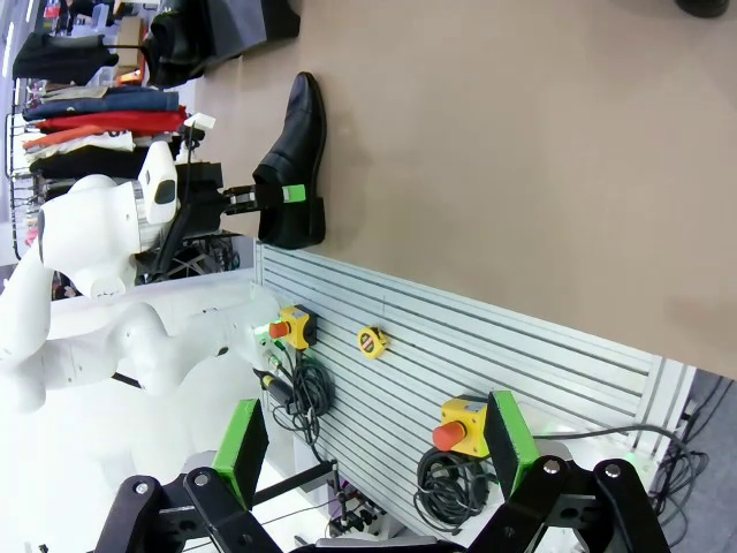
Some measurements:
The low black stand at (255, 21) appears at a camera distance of 57.7 cm.
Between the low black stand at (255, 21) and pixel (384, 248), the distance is 44.1 cm.
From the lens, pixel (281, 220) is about 59.3 cm away.
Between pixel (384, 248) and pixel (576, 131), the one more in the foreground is pixel (576, 131).
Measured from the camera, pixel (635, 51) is 26.8 cm away.
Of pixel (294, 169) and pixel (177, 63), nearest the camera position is pixel (294, 169).
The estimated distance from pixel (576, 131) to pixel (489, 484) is 57.9 cm.
